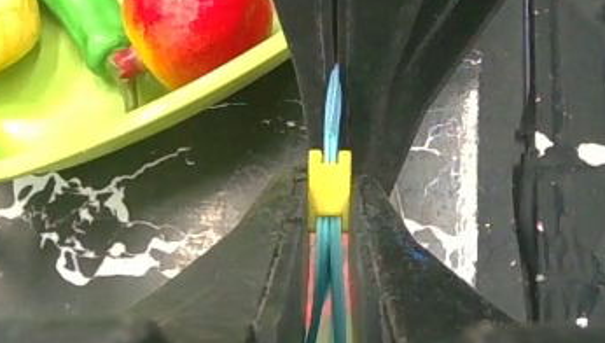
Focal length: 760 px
Between pixel x=277, y=324 and pixel x=341, y=195, what's closest to the camera?
I'd say pixel x=277, y=324.

Pixel x=109, y=287 — depth?
Close to 39.7 centimetres.

Say the depth of pixel x=142, y=200.
Roughly 40.8 centimetres from the viewpoint.

Looking at this photo, what's the depth of pixel x=18, y=195?
That's 41.0 centimetres.

Given 8 centimetres, is pixel x=341, y=233 nearer the camera than that?
No.

Need depth of pixel x=130, y=76 from the camera.
Somewhere near 38.6 centimetres.

